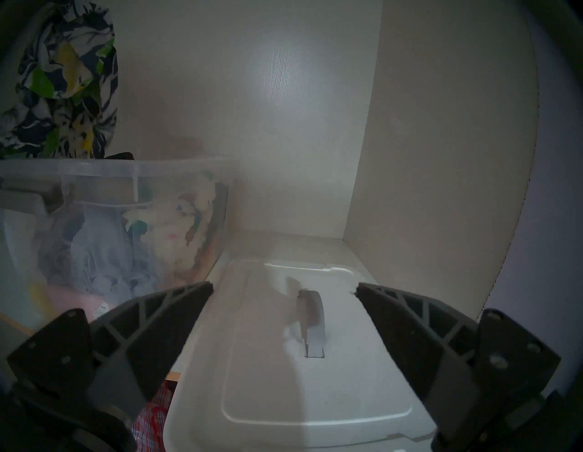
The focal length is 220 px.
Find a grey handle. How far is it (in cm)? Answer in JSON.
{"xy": [310, 297], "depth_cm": 32.3}
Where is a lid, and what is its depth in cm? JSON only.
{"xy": [254, 389], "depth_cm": 21.6}
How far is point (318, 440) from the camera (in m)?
0.170
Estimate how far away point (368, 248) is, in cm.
57.2
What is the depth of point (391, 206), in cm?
48.5
